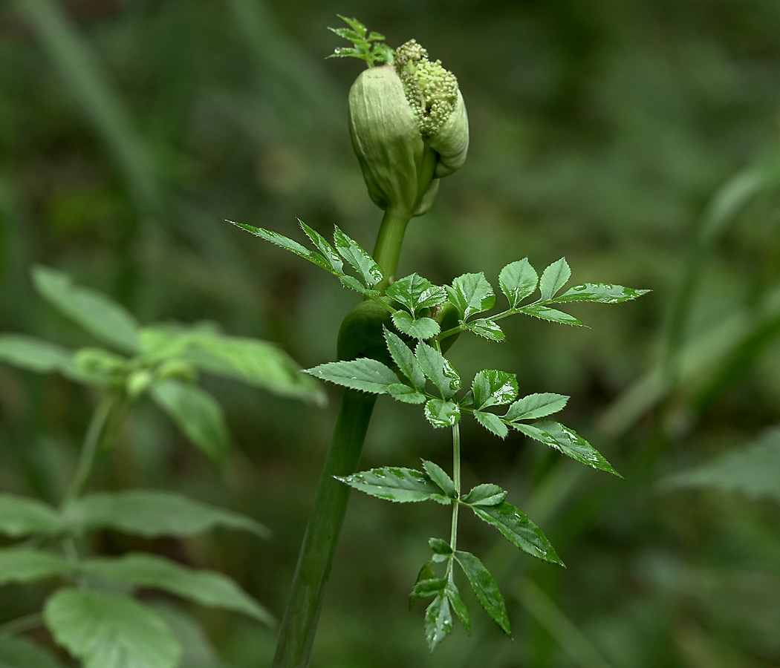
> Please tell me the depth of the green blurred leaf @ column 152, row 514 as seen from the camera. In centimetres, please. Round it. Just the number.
50
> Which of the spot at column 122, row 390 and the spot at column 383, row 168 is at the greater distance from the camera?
spot at column 122, row 390
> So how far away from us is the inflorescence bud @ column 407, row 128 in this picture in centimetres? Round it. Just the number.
33
